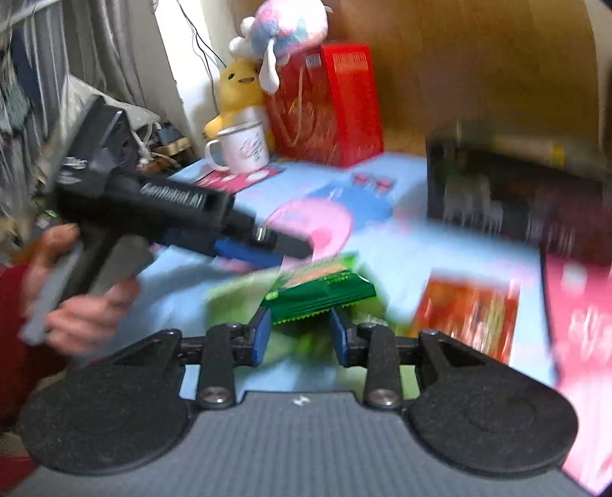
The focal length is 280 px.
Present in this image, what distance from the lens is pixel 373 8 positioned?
335 mm

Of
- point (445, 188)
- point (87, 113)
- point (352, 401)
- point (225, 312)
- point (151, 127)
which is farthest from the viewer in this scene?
point (151, 127)

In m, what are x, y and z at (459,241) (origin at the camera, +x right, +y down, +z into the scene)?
(0.143, -0.003, 0.226)

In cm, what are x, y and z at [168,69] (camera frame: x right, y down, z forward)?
(-38.2, -51.3, 65.5)

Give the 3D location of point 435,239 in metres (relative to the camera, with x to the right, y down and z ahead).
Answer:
(0.124, -0.005, 0.236)

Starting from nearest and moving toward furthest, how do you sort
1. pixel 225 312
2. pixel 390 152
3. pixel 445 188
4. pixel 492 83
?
pixel 225 312, pixel 445 188, pixel 492 83, pixel 390 152

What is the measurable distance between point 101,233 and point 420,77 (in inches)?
18.03

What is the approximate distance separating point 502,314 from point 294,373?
13.8 centimetres

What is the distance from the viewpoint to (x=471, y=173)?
0.667ft

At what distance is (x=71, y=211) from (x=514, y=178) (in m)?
0.32

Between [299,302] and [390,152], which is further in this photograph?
[390,152]

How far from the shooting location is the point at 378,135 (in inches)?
17.31

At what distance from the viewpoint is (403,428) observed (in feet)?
0.14

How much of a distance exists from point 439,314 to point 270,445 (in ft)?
0.50

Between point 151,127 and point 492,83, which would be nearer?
point 492,83

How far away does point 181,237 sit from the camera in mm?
166

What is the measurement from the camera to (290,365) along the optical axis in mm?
171

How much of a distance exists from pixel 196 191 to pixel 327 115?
32.1 centimetres

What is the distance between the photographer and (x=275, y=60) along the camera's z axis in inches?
15.08

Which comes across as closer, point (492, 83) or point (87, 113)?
point (87, 113)

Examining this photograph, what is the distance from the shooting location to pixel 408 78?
1.241 feet

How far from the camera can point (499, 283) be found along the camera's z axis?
17.4 cm

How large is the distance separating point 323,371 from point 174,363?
0.362ft
